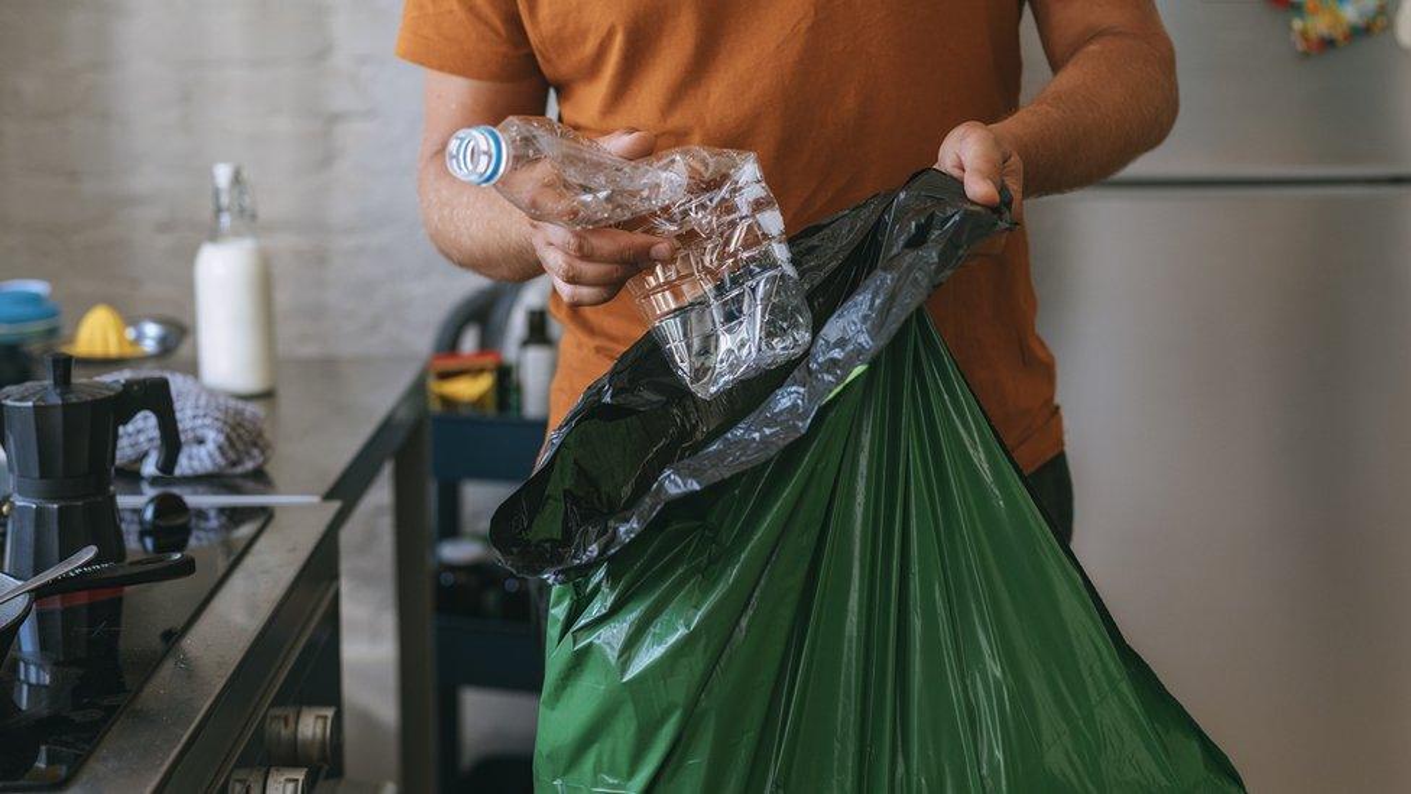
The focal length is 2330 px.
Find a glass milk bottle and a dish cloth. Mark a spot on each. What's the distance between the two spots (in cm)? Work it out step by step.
Glass milk bottle: at (233, 294), depth ≈ 261.3 cm
Dish cloth: at (198, 428), depth ≈ 227.5 cm
Difference in the image plane ≈ 15.0 cm
Depth difference = 261.3 - 227.5 = 33.8 cm
Distance = √(difference in the image plane² + depth difference²) = √(15.0² + 33.8²) = 37.0 cm
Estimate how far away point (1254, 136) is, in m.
2.68
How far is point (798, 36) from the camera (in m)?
1.95
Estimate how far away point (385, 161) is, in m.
3.33
